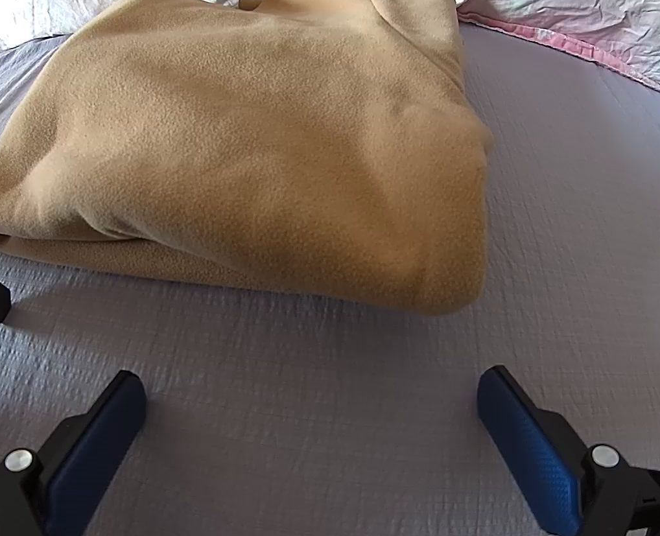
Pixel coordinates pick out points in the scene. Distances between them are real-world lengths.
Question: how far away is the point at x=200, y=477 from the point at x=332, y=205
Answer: 86 millimeters

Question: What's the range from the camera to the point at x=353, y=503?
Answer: 99 millimeters

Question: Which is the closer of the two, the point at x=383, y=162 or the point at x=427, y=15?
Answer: The point at x=383, y=162

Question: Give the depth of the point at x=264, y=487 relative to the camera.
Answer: 101 millimeters

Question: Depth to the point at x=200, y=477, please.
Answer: 101 millimeters

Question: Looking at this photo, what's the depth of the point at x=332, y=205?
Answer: 101 millimeters

